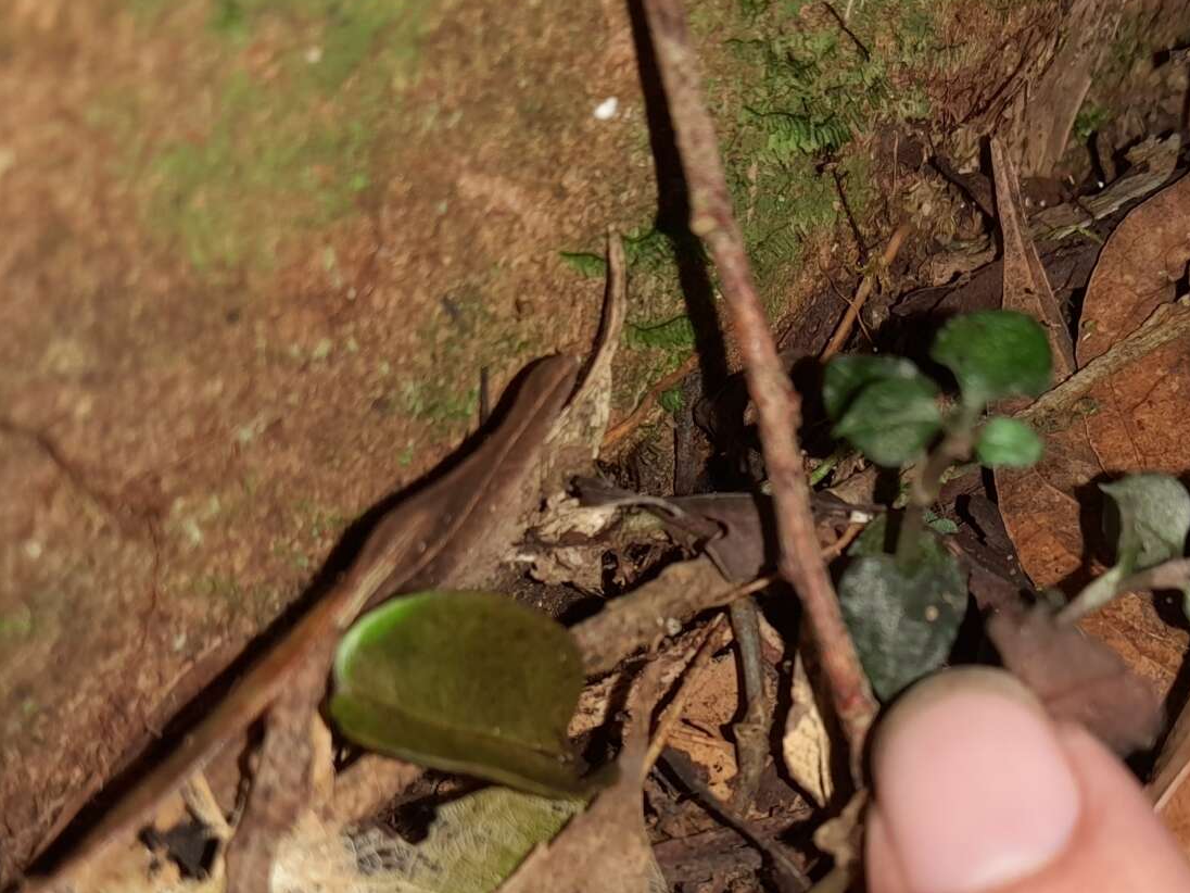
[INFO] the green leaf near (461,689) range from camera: 0.13 m
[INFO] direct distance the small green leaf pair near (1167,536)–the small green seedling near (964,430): 0.02 m
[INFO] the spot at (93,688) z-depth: 0.12 m
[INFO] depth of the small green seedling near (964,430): 0.13 m
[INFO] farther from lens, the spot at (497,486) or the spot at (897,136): the spot at (897,136)
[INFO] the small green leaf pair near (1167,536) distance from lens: 0.14 m
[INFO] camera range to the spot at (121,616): 0.12 m
